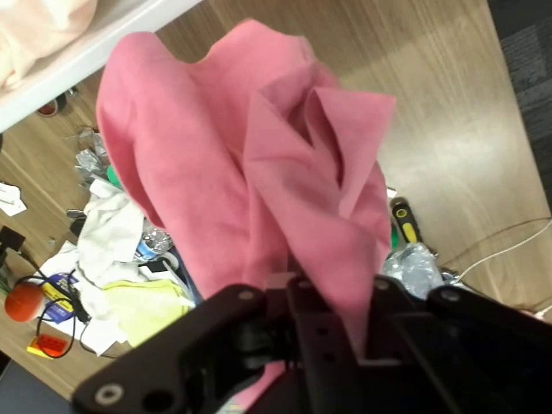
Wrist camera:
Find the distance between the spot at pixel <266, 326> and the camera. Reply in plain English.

That's 12.0 centimeters.

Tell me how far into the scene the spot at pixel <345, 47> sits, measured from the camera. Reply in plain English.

Close to 55.9 centimeters.

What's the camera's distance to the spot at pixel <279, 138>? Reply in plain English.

The camera is 15.0 centimeters from the spot at pixel <279, 138>.

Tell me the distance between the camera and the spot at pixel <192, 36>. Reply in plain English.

I'd estimate 56.1 centimeters.

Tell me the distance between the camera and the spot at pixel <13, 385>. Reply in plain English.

Around 115.6 centimeters.

